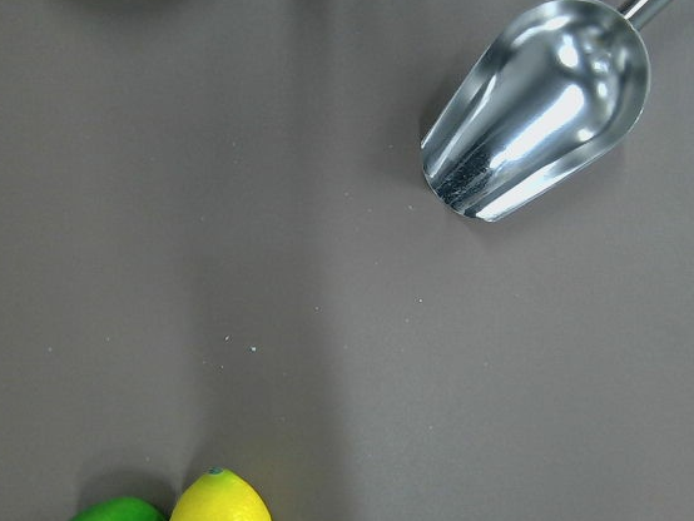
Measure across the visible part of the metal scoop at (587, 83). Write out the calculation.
Real span ≈ 9.4 cm
Edge pixels: (516, 19), (632, 124)
Apparent span = √((632 - 516)² + (124 - 19)²) = 156 px
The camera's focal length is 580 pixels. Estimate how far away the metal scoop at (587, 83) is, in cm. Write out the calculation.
Depth = focal length · real span / apparent span = 580 · 9.4 / 156 = 34.9 cm
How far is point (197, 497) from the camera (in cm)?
36.0
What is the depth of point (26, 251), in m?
0.394
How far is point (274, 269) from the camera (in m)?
0.391
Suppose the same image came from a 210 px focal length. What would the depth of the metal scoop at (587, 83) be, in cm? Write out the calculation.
Depth = focal length · real span / apparent span = 210 · 9.4 / 156 = 12.7 cm
